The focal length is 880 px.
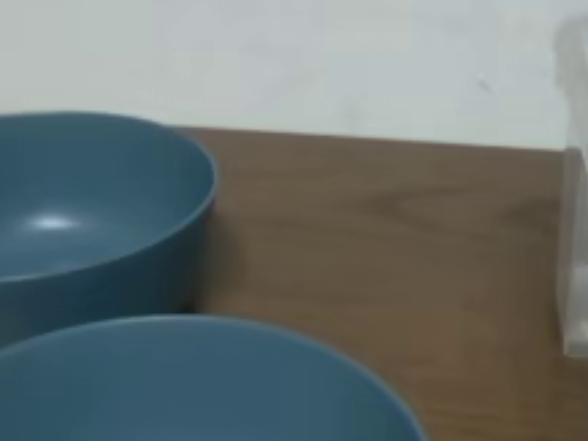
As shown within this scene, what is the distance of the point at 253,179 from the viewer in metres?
0.565

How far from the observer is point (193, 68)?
0.616 metres

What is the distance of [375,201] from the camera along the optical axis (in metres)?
0.538

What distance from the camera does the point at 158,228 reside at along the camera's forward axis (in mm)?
471

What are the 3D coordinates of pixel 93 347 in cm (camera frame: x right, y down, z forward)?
(-6.7, 4.4, 31.2)

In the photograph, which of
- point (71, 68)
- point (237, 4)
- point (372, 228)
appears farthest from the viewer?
point (71, 68)

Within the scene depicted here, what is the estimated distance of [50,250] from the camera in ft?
1.580

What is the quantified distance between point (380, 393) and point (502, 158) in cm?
34.6

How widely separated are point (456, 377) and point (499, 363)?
0.023 m

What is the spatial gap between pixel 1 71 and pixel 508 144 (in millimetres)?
351

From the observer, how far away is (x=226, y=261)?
0.479m

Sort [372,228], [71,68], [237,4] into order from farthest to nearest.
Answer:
[71,68] > [237,4] > [372,228]

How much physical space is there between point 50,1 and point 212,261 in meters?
0.239

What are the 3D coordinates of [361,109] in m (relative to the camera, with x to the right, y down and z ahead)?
(0.048, -0.075, 0.610)

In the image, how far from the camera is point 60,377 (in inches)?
12.18

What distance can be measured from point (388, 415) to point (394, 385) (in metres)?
0.111

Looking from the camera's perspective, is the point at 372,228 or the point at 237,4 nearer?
the point at 372,228

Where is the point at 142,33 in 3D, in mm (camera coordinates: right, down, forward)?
(-97, -122, 610)

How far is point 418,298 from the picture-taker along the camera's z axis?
443 millimetres

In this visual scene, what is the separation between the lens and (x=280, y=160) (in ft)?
1.935

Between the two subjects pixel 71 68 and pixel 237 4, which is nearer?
pixel 237 4
